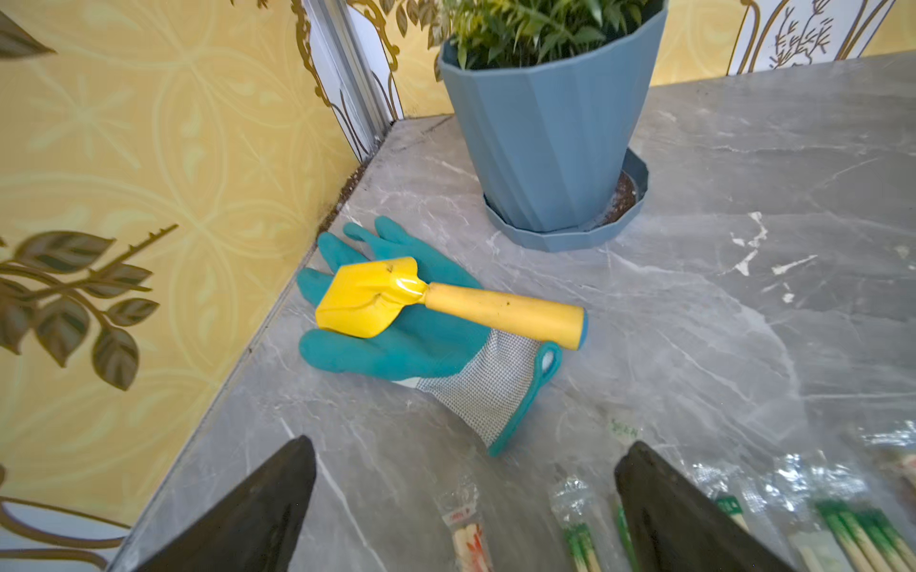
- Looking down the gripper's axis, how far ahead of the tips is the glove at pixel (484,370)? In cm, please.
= 9.5
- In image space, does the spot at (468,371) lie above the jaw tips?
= yes
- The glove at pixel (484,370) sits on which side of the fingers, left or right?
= right
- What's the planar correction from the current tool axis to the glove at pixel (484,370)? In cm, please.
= right 1.7, down 5.3
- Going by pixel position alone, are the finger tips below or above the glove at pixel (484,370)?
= below
